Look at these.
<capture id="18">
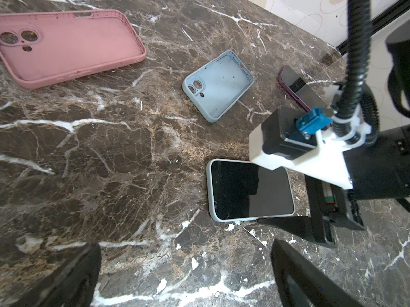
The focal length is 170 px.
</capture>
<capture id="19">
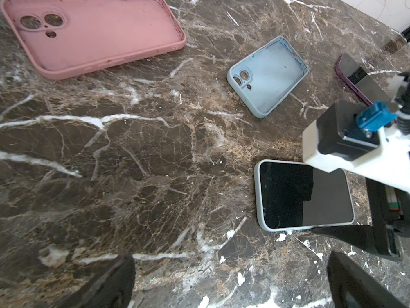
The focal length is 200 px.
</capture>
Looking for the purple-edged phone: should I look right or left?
right
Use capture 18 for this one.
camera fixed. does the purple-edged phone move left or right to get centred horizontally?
left
